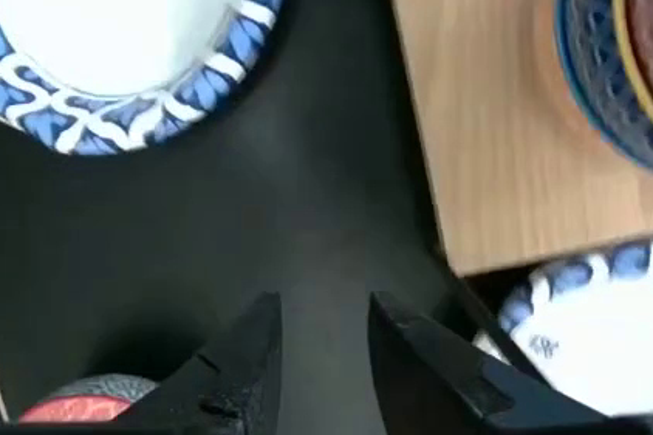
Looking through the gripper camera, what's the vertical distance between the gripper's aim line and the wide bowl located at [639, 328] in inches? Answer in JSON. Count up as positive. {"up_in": -3.2}
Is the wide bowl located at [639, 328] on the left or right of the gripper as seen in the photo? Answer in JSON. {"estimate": "right"}
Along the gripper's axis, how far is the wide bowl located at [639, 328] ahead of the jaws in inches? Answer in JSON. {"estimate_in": 5.1}
